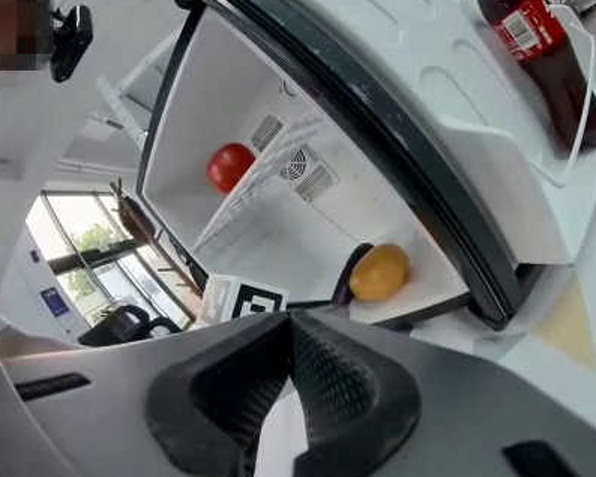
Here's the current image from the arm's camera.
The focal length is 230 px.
the spot at (319, 101) distance from lens: 14.7 cm
deeper object, the spot at (484, 77) vs the spot at (201, 218): The spot at (201, 218)
nearer to lens (the spot at (144, 95) / the spot at (344, 39)): The spot at (344, 39)
Distance (the spot at (201, 218), the spot at (144, 95)): 86.1 cm
